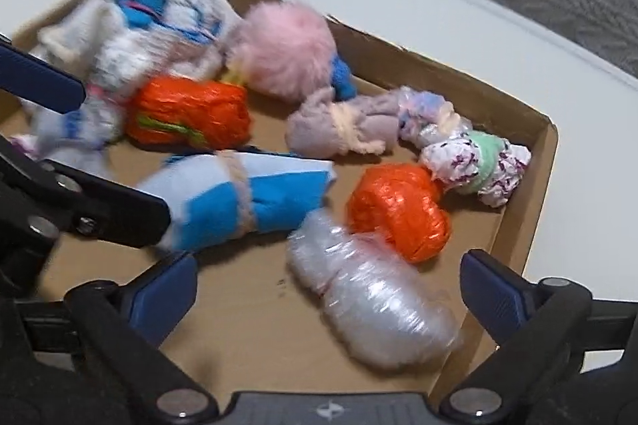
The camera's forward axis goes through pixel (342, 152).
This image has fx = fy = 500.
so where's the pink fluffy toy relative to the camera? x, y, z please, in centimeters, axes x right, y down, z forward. (-2.5, -5.2, 27.4)
